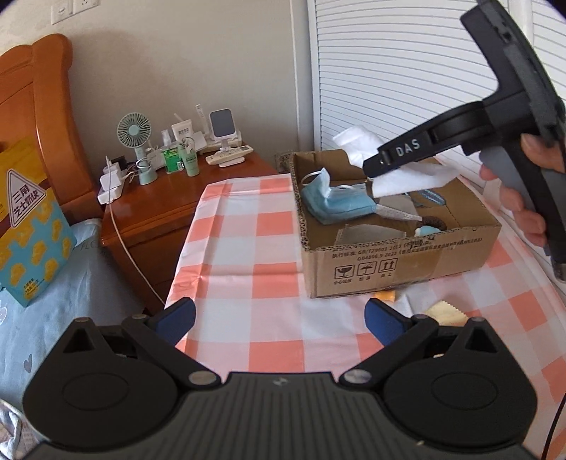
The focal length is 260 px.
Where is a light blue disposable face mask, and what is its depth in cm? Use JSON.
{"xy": [332, 203], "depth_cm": 33.5}
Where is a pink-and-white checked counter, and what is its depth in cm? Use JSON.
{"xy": [248, 247], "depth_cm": 36.7}
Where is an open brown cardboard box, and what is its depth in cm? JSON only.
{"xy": [399, 247], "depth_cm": 24.7}
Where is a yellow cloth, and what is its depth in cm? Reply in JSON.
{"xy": [444, 314], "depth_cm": 23.8}
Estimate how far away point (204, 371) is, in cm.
6.2
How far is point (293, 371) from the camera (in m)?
0.230
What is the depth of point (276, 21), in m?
0.745
